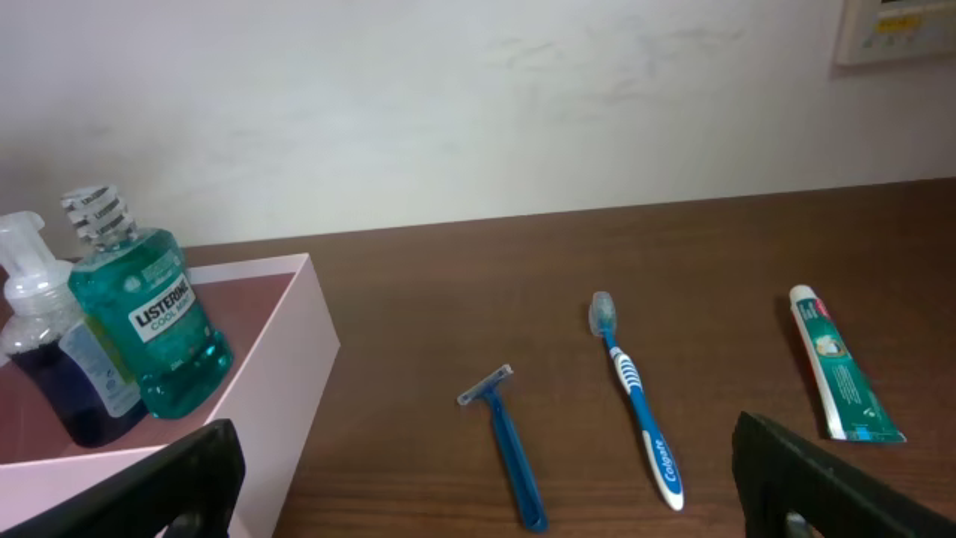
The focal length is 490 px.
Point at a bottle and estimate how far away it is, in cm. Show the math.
Position in the image: (130, 286)
Edge pixels: (77, 190), (205, 398)
Apparent size = sqrt((205 - 77)^2 + (398 - 190)^2) = 244 px
Physical size: about 17.4 cm
Depth = focal length * physical size / apparent size = 490 * 17.4 / 244 = 34.9 cm
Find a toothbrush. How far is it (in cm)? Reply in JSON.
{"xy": [602, 316], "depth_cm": 38.5}
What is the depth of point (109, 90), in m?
0.596
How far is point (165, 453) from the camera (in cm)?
7.8
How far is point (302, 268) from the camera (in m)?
0.368
